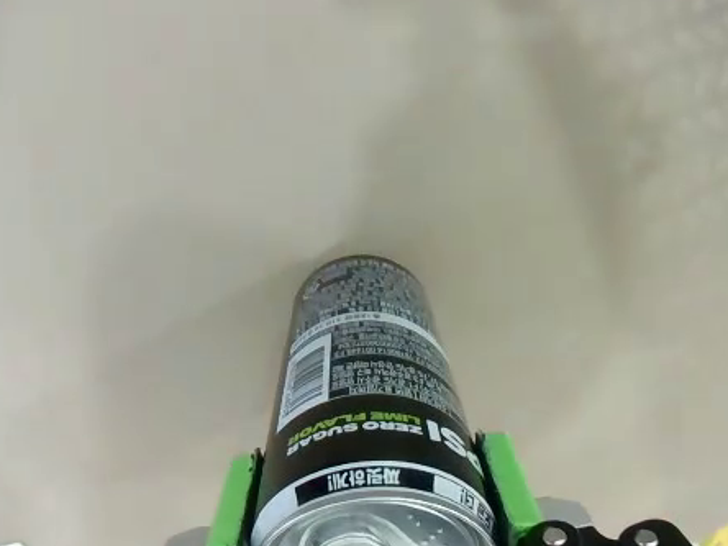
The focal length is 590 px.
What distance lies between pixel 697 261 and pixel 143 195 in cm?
24.4

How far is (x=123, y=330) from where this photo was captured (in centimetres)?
26.1

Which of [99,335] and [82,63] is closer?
[82,63]

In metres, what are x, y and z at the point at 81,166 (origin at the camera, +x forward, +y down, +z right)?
(0.235, -0.047, -0.122)

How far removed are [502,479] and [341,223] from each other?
14.2 centimetres

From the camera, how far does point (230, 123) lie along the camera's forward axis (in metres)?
0.228

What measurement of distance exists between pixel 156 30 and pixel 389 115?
0.327 ft

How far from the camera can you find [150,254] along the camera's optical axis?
24.8cm

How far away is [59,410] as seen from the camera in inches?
10.97

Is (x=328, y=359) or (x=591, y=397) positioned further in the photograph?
(x=591, y=397)

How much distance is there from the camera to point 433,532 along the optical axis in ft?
0.347

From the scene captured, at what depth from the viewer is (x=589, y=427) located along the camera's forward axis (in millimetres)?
269

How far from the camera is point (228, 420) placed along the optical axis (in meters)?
0.275

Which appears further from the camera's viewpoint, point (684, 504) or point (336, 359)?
point (684, 504)

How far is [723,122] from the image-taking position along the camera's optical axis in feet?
0.716

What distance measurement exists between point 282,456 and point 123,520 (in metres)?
0.241

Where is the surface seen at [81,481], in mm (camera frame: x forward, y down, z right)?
(295, 117, -159)
